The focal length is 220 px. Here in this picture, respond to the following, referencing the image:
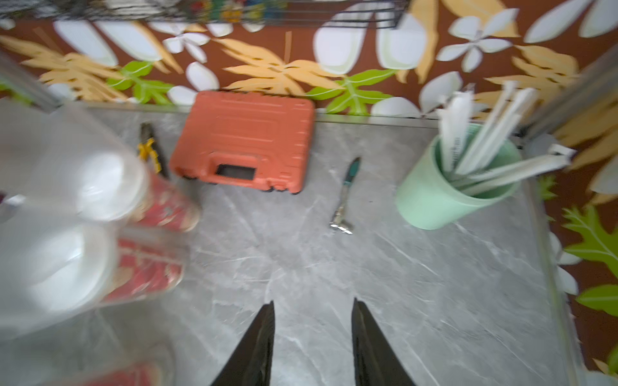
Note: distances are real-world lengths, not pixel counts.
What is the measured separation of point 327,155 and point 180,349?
1.392 feet

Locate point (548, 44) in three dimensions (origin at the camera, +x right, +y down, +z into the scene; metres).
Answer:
(0.369, -0.211, 0.330)

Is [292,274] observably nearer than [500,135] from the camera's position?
No

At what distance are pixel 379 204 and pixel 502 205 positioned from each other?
22.6cm

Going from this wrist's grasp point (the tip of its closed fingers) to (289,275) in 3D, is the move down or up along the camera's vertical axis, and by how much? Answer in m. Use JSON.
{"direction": "down", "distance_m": 0.089}

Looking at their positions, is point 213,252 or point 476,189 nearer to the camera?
point 476,189

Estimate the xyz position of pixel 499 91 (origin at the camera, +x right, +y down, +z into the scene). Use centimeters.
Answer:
(36.7, -18.0, 41.4)

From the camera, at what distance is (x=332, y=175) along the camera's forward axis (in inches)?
17.78

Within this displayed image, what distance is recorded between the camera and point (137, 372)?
31.6 cm

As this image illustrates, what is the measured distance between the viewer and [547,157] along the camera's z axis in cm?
23.7

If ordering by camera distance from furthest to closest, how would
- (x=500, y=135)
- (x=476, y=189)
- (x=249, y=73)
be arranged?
1. (x=249, y=73)
2. (x=476, y=189)
3. (x=500, y=135)

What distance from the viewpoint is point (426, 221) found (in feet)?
1.213

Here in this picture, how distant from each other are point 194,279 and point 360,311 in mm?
408

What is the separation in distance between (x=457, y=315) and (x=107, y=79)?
0.868m

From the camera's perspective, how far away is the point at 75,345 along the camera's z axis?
380mm

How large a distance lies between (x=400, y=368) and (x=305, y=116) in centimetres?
42.1

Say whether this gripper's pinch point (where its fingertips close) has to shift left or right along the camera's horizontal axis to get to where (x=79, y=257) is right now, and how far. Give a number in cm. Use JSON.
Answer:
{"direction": "left", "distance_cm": 25.5}

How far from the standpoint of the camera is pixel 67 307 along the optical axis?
231mm

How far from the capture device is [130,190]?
0.891ft

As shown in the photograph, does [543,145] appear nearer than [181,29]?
No

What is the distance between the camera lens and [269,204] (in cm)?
44.0

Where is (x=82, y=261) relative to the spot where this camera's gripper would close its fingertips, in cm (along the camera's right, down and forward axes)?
(-24.7, 2.0, 14.2)

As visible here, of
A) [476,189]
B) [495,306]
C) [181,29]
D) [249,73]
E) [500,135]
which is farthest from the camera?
[249,73]

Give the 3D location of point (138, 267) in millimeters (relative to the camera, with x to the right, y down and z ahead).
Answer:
(-233, 97, 299)

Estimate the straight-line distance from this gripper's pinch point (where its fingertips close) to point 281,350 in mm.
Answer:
326

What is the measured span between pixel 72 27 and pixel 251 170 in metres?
0.420

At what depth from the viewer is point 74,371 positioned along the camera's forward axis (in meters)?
0.366
